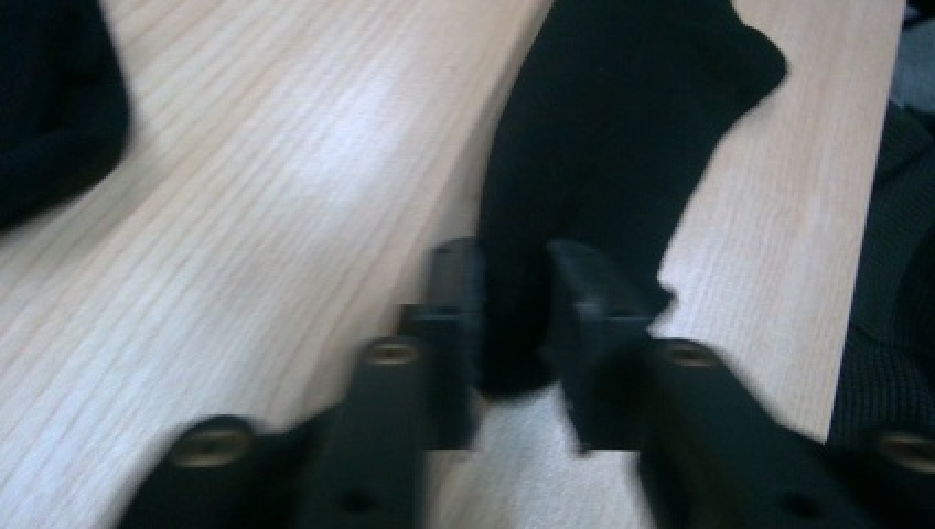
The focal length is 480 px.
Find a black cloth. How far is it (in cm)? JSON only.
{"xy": [647, 71], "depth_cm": 17.2}
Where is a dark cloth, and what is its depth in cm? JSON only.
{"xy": [885, 400], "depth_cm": 17.6}
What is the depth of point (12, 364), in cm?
11.5
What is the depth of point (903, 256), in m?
0.198
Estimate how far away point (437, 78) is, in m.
0.166
